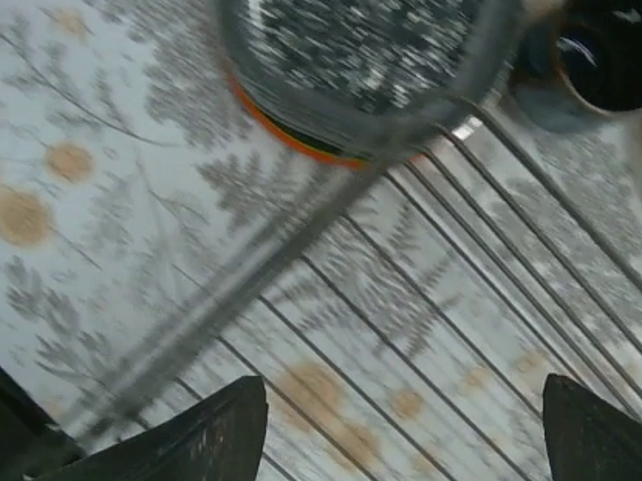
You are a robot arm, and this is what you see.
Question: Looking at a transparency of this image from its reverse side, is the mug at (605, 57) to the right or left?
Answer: Left.

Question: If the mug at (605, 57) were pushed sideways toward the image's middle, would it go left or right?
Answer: Left.

